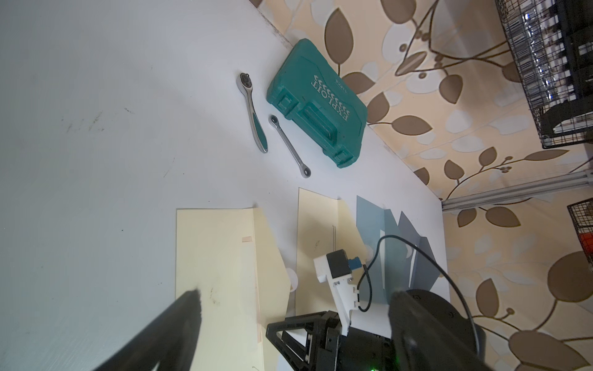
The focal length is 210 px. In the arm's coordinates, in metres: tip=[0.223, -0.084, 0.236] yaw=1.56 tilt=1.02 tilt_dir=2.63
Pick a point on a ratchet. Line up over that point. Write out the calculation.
Ratchet: at (305, 172)
Spot straight below the gripper: (185, 283)
Error right in the image ~ 0.195 m
Error up in the image ~ 0.195 m
Image right, in the arm's axes = (cos(yaw), sin(yaw)) = (cos(1.56), sin(1.56)) = (0.011, 1.000)
Image up, in the arm's axes = (-sin(yaw), cos(yaw)) = (-1.000, 0.011)
Move = error right * image right + error up * image up = 0.195 * (0.011, 1.000) + 0.195 * (-1.000, 0.011) = (-0.193, 0.197) m
Goal = tip + move = (0.223, -0.084) + (-0.193, 0.197) = (0.030, 0.113) m
Length of the move = sqrt((-0.193)**2 + 0.197**2) = 0.276 m
Lined up to begin with (within 0.02 m)? 0.276 >= 0.02, so no
